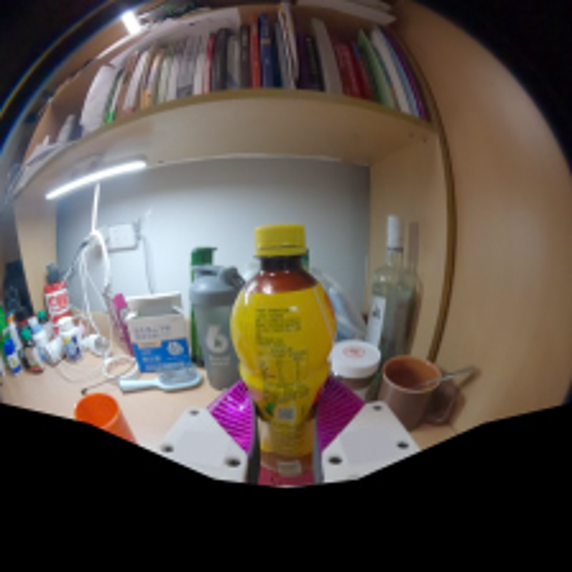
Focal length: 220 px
Query: 930mm — is the box seen at (159, 330) closer than that to the camera?
Result: Yep
Query: which one is more distant the jar seen at (356, 366) or the point at (284, 325)
Reply in plain English.
Result: Measured from the camera, the farther of the jar seen at (356, 366) and the point at (284, 325) is the jar seen at (356, 366).
Query: Please tell me the depth of the desk seen at (154, 404) as seen from the camera. Give it in millimeters. Reply in plain English.
Result: Seen from the camera, the desk seen at (154, 404) lies at a depth of 298mm.
Query: Range to the point at (430, 376) (millimeters)? Reply in plain English.
Result: The range from the camera to the point at (430, 376) is 279mm.
Query: Is the point at (407, 302) or is the point at (282, 374) the farther one from the camera? Reply in plain English.
Result: Between the point at (407, 302) and the point at (282, 374), the greater distance from the camera belongs to the point at (407, 302).
Query: Depth of the yellow bottle seen at (282, 346) from the viewer (millimeters)? Reply in plain English.
Result: The scene depth at the yellow bottle seen at (282, 346) is 87mm.
Query: closer one? the point at (386, 320) / the point at (151, 208)
Reply in plain English.
Result: Of the two, the point at (386, 320) and the point at (151, 208), the one nearest the camera is the point at (386, 320).
Query: Tell me the distance from the camera to the point at (180, 407). Give it in millimeters. Reply in plain English.
Result: The camera's distance to the point at (180, 407) comes out to 308mm.
